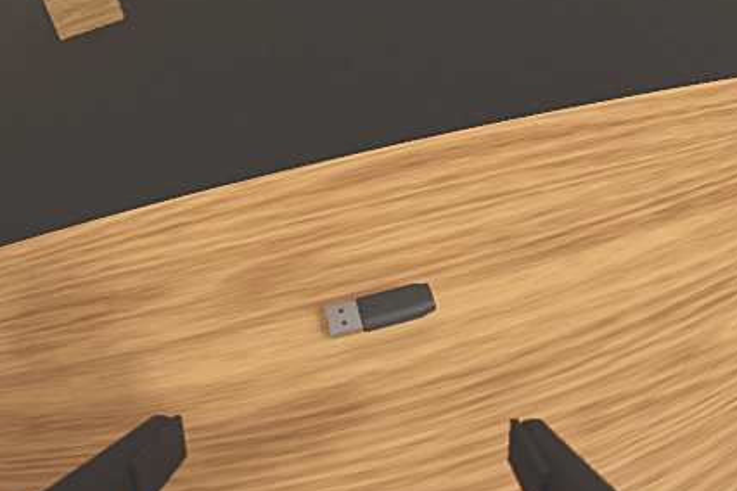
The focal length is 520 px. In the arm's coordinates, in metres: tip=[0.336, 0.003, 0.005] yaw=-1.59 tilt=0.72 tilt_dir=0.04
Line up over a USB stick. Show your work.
USB stick: pixel (379, 310)
Going straight down, the gripper lands at: (367, 489)
Error right in the image ~ 0.004 m
Error up in the image ~ 0.063 m
Image right, in the arm's axes = (cos(yaw), sin(yaw)) = (cos(-1.59), sin(-1.59)) = (-0.019, -1.000)
Image up, in the arm's axes = (-sin(yaw), cos(yaw)) = (1.000, -0.019)
Move = error right * image right + error up * image up = 0.004 * (-0.019, -1.000) + 0.063 * (1.000, -0.019) = (0.063, -0.005) m
New position = tip + move = (0.336, 0.003) + (0.063, -0.005) = (0.399, -0.002) m
Length of the move = sqrt(0.063**2 + (-0.005)**2) = 0.063 m
Already lined up (within 0.02 m)? 0.063 >= 0.02, so no
